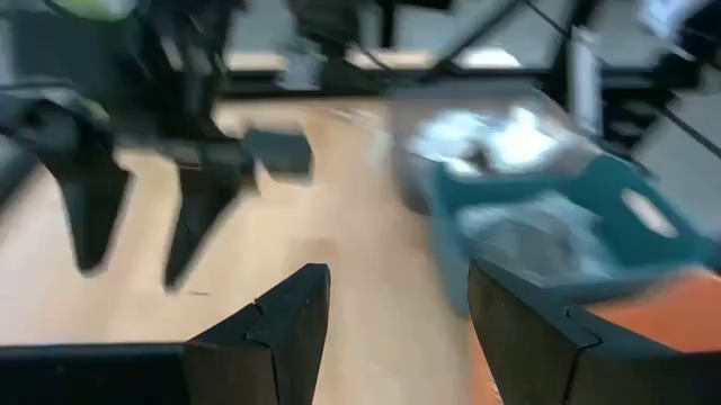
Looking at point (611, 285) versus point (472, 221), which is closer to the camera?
point (611, 285)

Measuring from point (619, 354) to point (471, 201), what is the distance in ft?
1.036

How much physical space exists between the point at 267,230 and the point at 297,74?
300 millimetres

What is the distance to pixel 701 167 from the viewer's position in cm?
168.8

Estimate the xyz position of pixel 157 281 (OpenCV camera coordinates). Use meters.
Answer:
(-0.185, 0.068, 0.325)

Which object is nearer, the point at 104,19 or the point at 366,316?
the point at 104,19

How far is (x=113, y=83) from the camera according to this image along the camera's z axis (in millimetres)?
154

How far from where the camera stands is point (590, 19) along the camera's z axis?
51.8 cm

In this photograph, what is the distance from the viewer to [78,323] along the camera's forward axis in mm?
295

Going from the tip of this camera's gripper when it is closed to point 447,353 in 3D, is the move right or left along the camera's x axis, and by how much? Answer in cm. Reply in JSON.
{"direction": "right", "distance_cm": 5.7}

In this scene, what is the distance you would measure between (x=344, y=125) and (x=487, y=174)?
223 mm

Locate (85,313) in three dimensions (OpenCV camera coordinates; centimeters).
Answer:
(-23.3, 9.0, 30.2)

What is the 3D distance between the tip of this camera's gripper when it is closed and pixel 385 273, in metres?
0.235

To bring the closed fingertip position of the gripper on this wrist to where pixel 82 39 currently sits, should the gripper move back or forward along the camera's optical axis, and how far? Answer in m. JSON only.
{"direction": "forward", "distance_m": 0.034}

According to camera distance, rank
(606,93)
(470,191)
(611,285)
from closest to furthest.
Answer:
(611,285)
(470,191)
(606,93)

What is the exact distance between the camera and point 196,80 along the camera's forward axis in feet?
0.645

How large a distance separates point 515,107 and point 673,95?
40.0 cm

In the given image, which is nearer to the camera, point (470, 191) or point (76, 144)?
point (76, 144)

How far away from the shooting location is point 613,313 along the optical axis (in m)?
0.273

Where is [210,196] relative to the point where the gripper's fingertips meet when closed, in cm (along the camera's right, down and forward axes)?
(-9.8, -2.5, 9.8)

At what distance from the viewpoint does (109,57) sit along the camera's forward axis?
14.7 centimetres

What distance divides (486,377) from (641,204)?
216 mm

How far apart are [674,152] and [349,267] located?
211.1cm

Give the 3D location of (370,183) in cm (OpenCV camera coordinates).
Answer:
(0.8, -2.6, 42.6)

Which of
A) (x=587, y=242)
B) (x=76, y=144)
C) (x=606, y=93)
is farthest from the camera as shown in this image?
(x=606, y=93)

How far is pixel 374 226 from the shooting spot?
1.249ft

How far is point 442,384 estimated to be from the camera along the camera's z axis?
0.273m
